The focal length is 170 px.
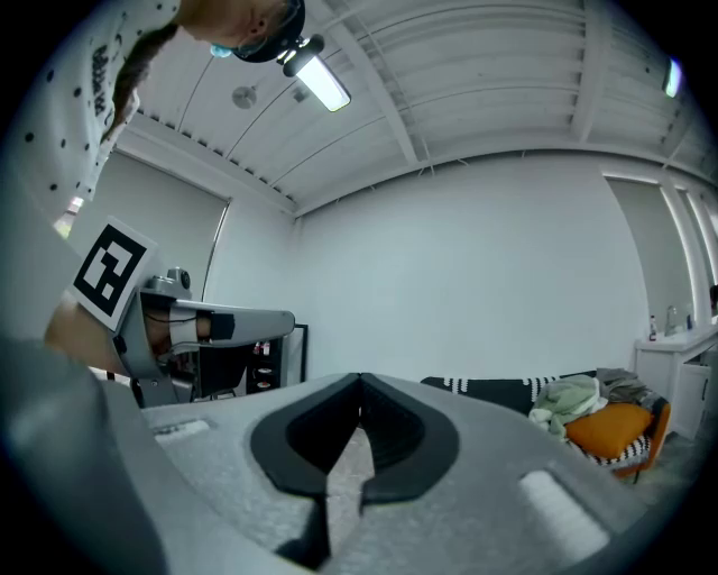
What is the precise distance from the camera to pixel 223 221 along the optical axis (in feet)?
5.22

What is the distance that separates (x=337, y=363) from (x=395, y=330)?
0.69 meters

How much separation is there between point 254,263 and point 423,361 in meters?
2.11

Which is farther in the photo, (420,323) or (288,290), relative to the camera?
(288,290)

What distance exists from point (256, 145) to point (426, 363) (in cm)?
265.5

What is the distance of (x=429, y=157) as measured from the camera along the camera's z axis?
4.307ft

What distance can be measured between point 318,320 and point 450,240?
1.54m

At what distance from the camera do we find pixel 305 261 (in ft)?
7.10

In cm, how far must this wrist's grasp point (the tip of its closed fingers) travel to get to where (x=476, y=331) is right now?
130.9

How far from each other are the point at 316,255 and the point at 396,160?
4.705ft

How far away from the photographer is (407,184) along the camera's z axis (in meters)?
1.61

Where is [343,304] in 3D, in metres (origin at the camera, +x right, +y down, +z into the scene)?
(-0.170, 0.164, 1.709)

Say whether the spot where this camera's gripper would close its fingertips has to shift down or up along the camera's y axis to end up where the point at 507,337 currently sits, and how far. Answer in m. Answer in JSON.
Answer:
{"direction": "down", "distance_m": 0.288}

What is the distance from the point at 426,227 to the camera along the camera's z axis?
1.42 m

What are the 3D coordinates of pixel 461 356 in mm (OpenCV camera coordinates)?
(739, 495, 1084)

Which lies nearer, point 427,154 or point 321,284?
point 427,154

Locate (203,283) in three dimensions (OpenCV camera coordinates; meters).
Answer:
(-1.743, -0.059, 1.485)

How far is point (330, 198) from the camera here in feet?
6.51

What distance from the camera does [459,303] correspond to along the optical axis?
46.22 inches

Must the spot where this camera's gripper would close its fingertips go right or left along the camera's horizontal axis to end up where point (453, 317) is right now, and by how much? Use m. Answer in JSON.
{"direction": "right", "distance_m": 0.710}

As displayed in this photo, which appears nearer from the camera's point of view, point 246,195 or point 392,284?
point 392,284

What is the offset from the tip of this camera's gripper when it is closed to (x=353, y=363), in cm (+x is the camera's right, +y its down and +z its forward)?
(-5.5, 64.6, 140.8)

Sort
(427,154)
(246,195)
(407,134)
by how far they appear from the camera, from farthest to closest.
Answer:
(246,195) > (427,154) > (407,134)

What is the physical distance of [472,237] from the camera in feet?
3.94

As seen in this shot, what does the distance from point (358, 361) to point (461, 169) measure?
2134 millimetres

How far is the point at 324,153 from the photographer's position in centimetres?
150.5

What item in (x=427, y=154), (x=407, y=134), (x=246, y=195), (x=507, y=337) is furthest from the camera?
(x=246, y=195)
